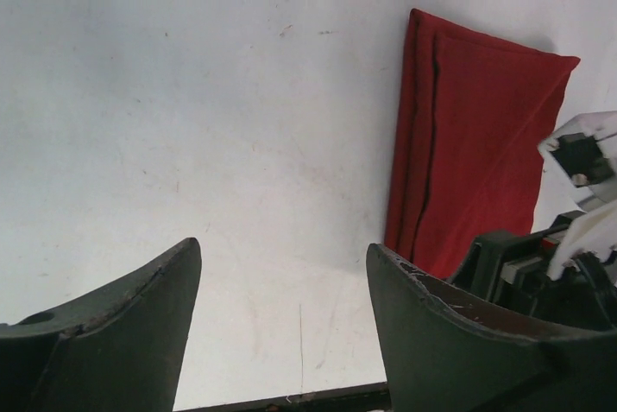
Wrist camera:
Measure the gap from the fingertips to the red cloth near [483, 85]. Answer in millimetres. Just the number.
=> 294
